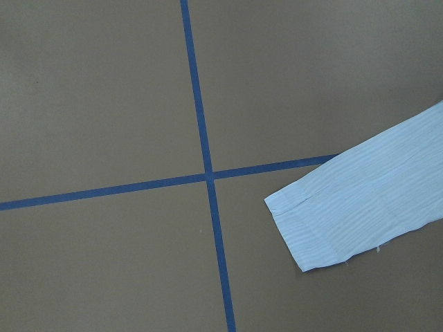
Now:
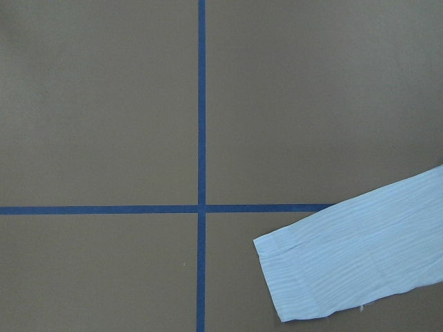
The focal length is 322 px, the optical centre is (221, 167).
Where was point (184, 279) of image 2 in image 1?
[202, 246]
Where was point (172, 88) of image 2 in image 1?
[162, 61]
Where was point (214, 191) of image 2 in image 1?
[220, 157]
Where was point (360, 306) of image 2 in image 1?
[377, 247]
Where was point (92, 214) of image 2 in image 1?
[103, 196]
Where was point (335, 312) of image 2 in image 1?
[353, 256]
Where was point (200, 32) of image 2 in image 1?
[182, 0]
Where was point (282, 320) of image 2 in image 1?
[303, 270]
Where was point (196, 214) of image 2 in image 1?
[204, 182]
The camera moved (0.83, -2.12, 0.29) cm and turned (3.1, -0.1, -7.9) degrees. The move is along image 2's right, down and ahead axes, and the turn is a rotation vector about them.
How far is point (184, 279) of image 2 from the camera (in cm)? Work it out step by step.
Match in image 1: (202, 246)
Lens distortion: small
Corrected for the turn = (202, 246) rotated by (-3.1, 0.1, 7.9) degrees = (190, 261)
Disparity in y = 261 - 279 = -18 px
Pixels from centre = 261 - 167 = 94 px
Depth = (focal length * move down - pixels from centre * move ahead) / disparity = (322 * (-2.12) - 94 * 0.29) / (-18) = (-682.64 - 27.26) / (-18) = -709.9 / (-18) = 39.4 cm
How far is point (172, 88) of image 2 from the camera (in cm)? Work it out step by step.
Match in image 1: (162, 61)
Lens distortion: small
Corrected for the turn = (162, 61) rotated by (-3.1, 0.1, 7.9) degrees = (177, 73)
Disparity in y = 73 - 88 = -15 px
Pixels from centre = 73 - 167 = -94 px
Depth = (focal length * move down - pixels from centre * move ahead) / disparity = (322 * (-2.12) - (-94) * 0.29) / (-15) = (-682.64 - (-27.26)) / (-15) = -655.38 / (-15) = 43.7 cm
